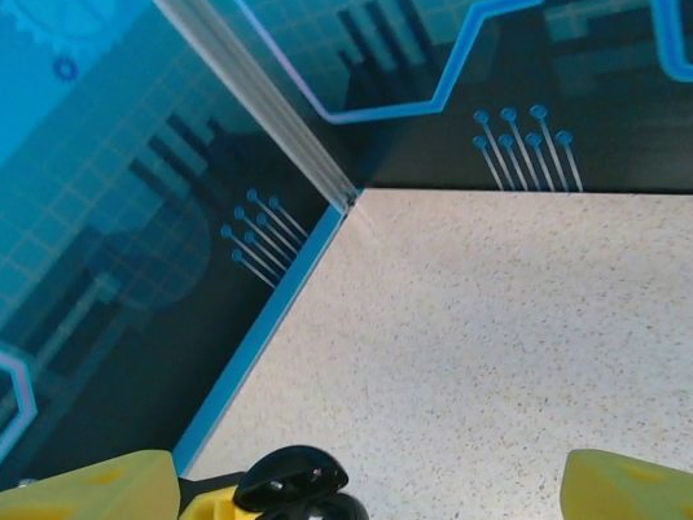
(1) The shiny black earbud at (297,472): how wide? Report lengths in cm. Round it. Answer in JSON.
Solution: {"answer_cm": 2}
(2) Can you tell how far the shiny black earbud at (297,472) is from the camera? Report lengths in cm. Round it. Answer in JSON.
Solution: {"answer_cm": 19}
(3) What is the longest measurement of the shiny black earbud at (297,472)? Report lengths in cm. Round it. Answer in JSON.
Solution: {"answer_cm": 4}
